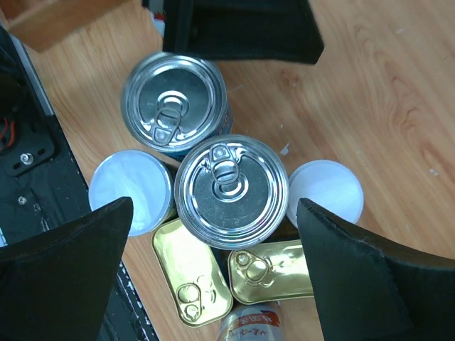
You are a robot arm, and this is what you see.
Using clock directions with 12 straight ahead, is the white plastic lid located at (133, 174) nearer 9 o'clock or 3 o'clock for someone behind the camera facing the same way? 9 o'clock
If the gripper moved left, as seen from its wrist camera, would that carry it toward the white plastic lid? yes
